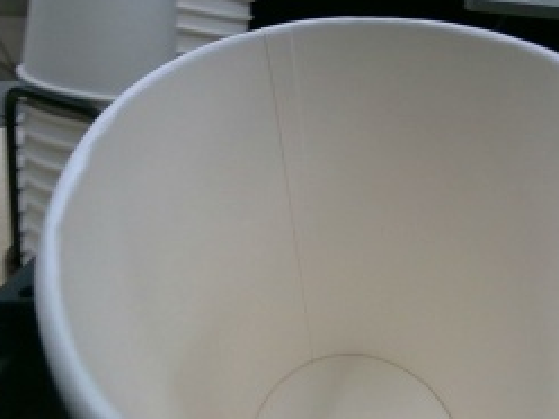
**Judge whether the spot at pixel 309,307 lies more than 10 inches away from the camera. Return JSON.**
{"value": false}

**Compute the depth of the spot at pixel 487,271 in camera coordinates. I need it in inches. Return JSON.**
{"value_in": 4.0}

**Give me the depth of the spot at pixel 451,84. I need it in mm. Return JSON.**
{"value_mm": 95}

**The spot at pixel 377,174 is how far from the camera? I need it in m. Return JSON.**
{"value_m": 0.111}

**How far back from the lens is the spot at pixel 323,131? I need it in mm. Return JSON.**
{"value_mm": 109}

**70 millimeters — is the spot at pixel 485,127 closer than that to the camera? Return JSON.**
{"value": false}

